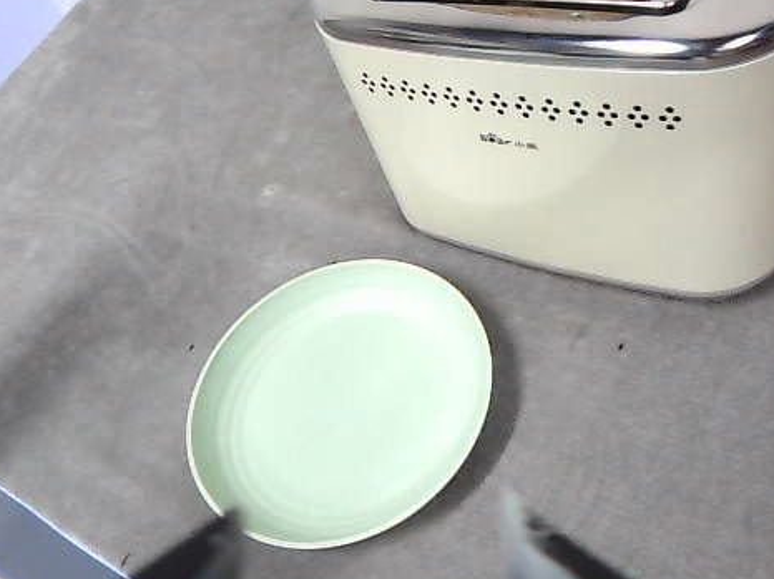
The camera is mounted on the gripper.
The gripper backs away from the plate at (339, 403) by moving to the right.
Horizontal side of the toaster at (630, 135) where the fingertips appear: left
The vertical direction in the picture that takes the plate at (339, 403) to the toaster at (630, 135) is up.
